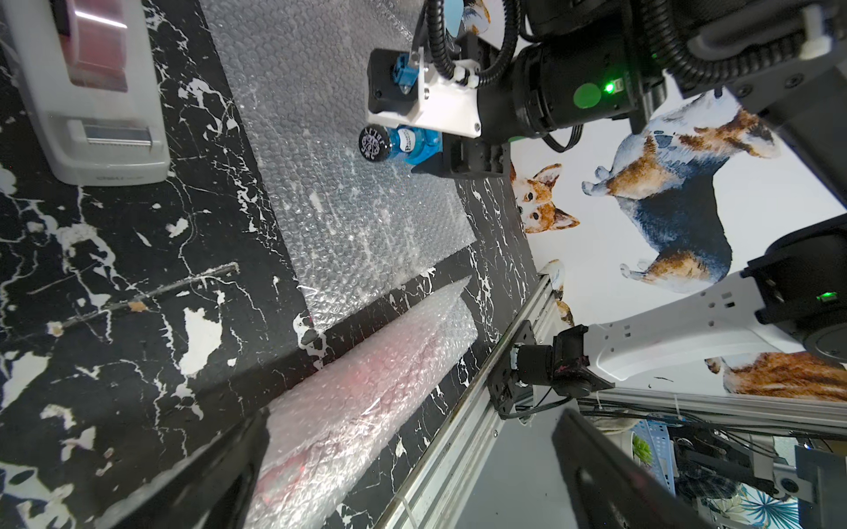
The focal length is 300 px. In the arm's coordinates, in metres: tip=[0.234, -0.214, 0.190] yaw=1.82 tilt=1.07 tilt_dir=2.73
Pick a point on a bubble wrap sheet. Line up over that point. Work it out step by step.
Bubble wrap sheet: pixel (333, 421)
Spot straight below the gripper: (225, 387)
Gap right in the picture: about 0.050 m
Gap up in the picture: about -0.020 m
Picture right, in the arm's axes = (cos(yaw), sin(yaw)) = (cos(1.82), sin(1.82)) = (-0.247, 0.969)
Picture up, in the arm's axes = (-sin(yaw), cos(yaw)) = (-0.969, -0.247)
Move = gap right * picture right + gap up * picture up = 0.050 * (-0.247, 0.969) + (-0.020) * (-0.969, -0.247) = (0.007, 0.053) m
Goal = tip + move = (0.234, -0.214) + (0.007, 0.053) = (0.241, -0.161) m
Distance to move = sqrt(0.007^2 + 0.053^2) = 0.053 m
Lined up to begin with (within 0.02 m)? 0.053 >= 0.02, so no
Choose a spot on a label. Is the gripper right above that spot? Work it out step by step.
Label: pixel (407, 136)
Spot straight below the gripper: (225, 387)
Gap right in the picture: about 0.072 m
Gap up in the picture: about 0.182 m
Picture right, in the arm's axes = (cos(yaw), sin(yaw)) = (cos(1.82), sin(1.82)) = (-0.247, 0.969)
Picture up, in the arm's axes = (-sin(yaw), cos(yaw)) = (-0.969, -0.247)
Move = gap right * picture right + gap up * picture up = 0.072 * (-0.247, 0.969) + 0.182 * (-0.969, -0.247) = (-0.194, 0.025) m
Goal = tip + move = (0.234, -0.214) + (-0.194, 0.025) = (0.040, -0.189) m
Distance to move = sqrt((-0.194)^2 + 0.025^2) = 0.196 m
Lined up (within 0.02 m)? 0.196 >= 0.02, so no
